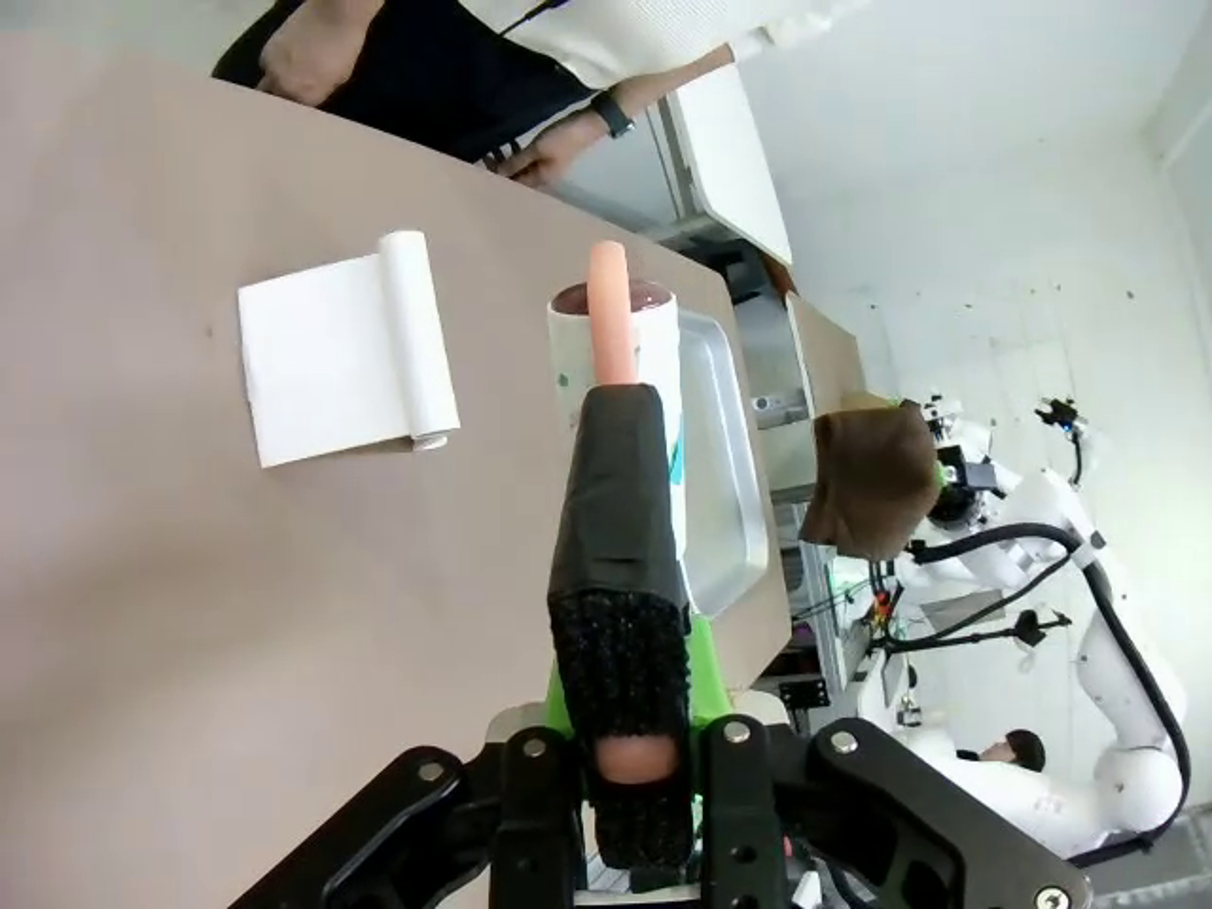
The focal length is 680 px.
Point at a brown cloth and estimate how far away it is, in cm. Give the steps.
Pixel: (877, 463)
Opposite edges: (863, 557), (884, 408)
Apparent span = √((884 - 863)² + (557 - 408)²) = 150 px
True span ≈ 14.8 cm
Depth = focal length · true span / apparent span = 680 · 14.8 / 150 = 67.1 cm
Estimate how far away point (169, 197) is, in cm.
29.4
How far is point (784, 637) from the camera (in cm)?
104.8
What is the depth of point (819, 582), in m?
1.975
